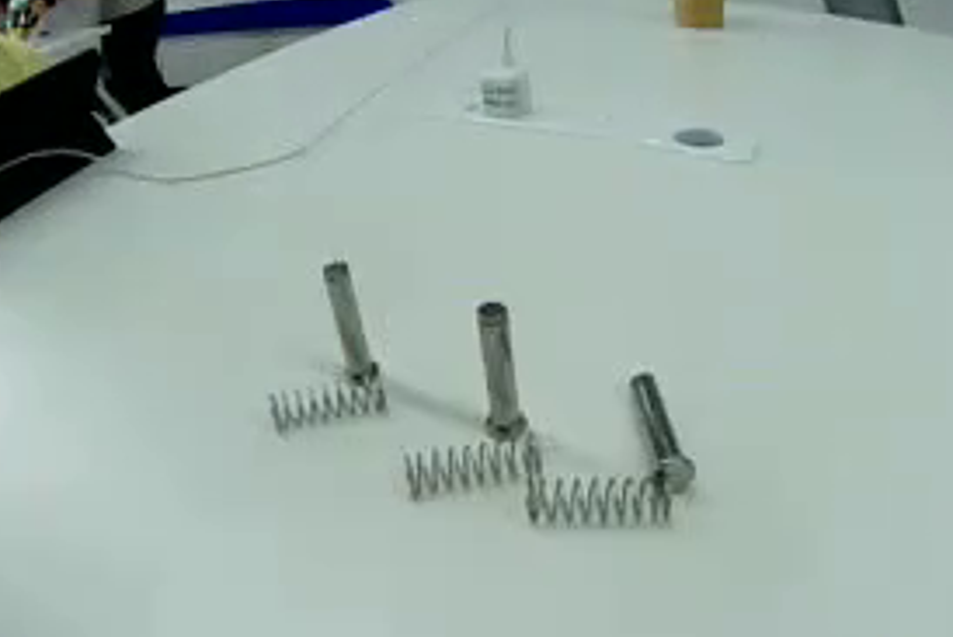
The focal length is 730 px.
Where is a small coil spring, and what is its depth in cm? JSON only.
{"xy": [589, 499], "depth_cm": 25.5}
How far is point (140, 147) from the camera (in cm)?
71.6
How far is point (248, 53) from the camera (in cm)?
352.1
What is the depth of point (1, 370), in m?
0.391
